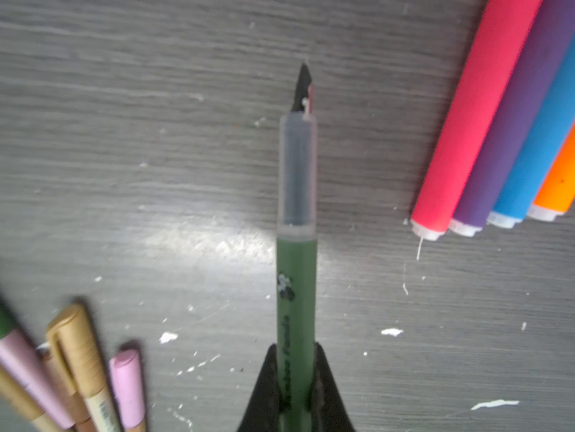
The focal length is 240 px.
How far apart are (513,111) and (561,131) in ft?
0.067

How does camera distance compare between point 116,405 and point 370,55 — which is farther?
point 116,405

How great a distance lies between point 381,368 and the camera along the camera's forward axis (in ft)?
0.516

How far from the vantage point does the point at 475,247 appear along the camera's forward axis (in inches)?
4.84

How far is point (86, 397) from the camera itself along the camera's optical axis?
0.494ft

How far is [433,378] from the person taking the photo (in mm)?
161

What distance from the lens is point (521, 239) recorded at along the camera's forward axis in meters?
0.121

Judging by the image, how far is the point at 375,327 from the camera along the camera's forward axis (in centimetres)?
14.4

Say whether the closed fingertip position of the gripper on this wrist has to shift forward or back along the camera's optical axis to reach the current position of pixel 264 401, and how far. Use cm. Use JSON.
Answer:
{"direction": "back", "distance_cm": 2.9}

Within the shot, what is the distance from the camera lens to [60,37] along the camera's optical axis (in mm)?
92

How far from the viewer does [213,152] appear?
0.107 meters

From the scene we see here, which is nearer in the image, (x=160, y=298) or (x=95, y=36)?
(x=95, y=36)

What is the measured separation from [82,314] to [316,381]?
0.445ft

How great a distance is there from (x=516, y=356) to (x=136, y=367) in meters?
0.240

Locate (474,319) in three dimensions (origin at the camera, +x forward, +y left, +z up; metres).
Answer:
(0.141, -0.113, -0.058)

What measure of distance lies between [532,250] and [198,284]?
179mm

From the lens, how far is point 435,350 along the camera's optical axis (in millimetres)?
151

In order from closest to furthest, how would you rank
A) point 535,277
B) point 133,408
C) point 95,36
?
point 95,36 < point 535,277 < point 133,408

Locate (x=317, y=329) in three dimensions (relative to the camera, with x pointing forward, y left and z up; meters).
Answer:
(0.145, -0.018, -0.064)

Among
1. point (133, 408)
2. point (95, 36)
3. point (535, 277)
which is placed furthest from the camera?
point (133, 408)

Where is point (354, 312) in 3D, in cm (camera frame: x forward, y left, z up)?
(14.0, -3.9, -5.3)

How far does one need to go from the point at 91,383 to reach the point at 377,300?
0.175 m

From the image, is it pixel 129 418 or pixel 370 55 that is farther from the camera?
pixel 129 418

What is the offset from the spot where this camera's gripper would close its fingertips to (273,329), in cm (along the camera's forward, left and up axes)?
(5.1, 1.0, -1.2)

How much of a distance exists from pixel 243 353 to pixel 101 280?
0.089 m

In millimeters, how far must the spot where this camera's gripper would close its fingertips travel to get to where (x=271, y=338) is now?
58

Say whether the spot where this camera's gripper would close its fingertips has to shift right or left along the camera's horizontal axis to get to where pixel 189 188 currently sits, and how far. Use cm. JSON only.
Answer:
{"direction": "left", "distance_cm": 4.7}
